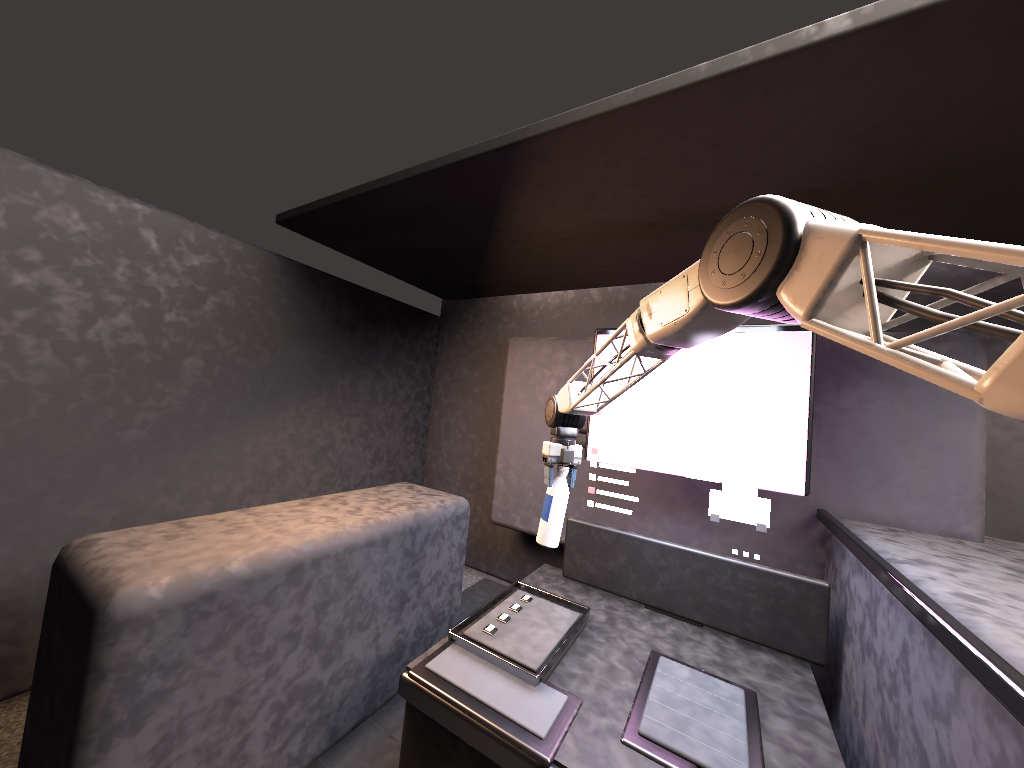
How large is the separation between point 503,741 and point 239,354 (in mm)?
1823

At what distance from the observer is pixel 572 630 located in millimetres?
1093

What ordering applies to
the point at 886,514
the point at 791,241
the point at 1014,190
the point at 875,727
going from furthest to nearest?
the point at 886,514
the point at 1014,190
the point at 875,727
the point at 791,241

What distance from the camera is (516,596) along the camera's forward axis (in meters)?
1.28

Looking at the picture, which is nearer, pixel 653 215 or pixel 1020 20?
pixel 1020 20

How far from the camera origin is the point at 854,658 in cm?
101.1

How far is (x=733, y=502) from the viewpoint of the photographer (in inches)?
47.56

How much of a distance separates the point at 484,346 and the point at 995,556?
93.34 inches

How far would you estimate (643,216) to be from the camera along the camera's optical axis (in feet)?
4.52

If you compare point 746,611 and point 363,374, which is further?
point 363,374

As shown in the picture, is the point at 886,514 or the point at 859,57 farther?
the point at 886,514

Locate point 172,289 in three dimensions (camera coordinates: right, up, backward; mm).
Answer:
(-1403, 390, -1508)

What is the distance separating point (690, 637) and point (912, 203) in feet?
5.12

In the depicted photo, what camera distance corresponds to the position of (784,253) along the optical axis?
14.61 inches

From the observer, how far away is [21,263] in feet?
3.89

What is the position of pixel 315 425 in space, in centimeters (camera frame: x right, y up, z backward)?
(-111.0, -23.4, -206.1)

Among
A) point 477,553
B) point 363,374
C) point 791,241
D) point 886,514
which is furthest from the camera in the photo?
point 477,553

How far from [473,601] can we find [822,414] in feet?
6.35

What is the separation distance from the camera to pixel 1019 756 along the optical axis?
457mm

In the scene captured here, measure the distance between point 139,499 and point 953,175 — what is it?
294.5 cm

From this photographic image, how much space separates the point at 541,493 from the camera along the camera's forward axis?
6.405ft

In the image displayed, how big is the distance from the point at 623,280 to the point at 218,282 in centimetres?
198.7

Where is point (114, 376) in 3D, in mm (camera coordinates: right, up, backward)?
(-1502, 28, -1379)
